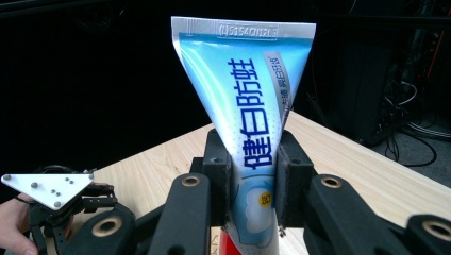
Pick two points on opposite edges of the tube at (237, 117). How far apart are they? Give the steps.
Physical span ~ 8.6 cm
Edge pixels: (231, 238), (243, 21)
Span in pixels = sqrt((243 - 231)**2 + (238 - 21)**2) = 217 px
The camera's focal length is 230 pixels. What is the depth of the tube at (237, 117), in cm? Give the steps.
Distance = focal length * physical span / span in pixels = 230 * 8.6 / 217 = 9.1 cm
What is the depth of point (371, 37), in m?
1.088
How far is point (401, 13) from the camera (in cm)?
102.7
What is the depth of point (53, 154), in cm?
82.4
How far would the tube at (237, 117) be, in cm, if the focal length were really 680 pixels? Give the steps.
Distance = focal length * physical span / span in pixels = 680 * 8.6 / 217 = 26.9 cm
